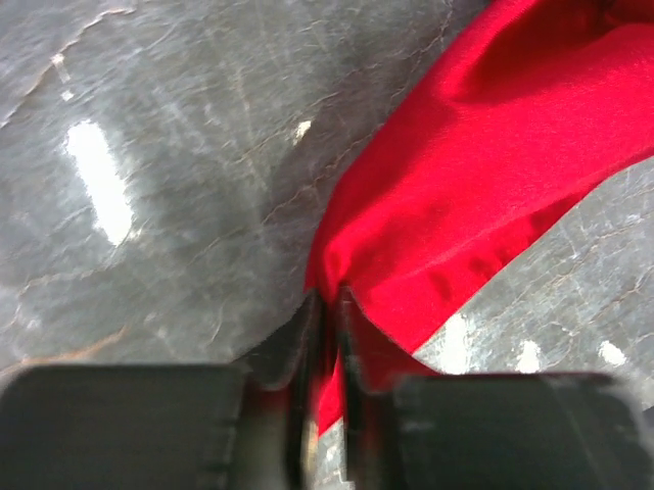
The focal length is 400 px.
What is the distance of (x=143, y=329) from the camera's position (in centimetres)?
14.6

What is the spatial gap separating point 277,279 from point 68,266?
7.1 cm

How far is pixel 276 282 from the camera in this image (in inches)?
6.24

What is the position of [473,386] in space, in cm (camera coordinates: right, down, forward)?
(1.2, 1.2, 3.3)

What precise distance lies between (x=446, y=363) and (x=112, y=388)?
19.6 centimetres

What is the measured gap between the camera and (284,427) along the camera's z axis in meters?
0.05

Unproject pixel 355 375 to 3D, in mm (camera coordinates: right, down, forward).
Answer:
(4, 23, 72)

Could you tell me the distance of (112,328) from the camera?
142mm

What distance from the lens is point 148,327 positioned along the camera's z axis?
0.482 feet

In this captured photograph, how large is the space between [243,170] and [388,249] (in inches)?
2.44

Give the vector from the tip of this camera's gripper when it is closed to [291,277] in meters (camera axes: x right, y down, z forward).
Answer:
(-0.015, -0.006, 0.011)

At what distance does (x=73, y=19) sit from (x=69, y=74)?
1.4 cm

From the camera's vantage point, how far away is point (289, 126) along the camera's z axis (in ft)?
0.46

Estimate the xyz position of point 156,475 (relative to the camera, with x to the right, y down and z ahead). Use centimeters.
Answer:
(-1.3, 1.7, 2.9)

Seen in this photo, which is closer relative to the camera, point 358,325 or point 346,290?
point 358,325

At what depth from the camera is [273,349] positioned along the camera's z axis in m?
0.09

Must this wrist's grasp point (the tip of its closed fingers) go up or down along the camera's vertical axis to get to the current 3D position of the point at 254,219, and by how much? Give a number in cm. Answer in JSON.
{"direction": "up", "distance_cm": 2.8}

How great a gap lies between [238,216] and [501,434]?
126 mm

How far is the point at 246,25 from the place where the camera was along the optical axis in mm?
126

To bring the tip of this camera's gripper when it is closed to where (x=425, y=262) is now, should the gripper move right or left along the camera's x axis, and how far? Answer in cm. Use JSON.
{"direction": "right", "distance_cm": 3.9}

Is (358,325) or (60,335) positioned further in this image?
(60,335)

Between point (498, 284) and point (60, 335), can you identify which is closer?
point (60, 335)

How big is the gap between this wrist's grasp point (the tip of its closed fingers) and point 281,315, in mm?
26

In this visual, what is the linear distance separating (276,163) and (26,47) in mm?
77

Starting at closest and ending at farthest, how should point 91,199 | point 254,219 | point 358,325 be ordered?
point 358,325, point 91,199, point 254,219

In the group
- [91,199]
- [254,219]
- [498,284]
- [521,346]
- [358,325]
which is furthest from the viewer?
[521,346]

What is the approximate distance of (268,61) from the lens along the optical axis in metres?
0.13
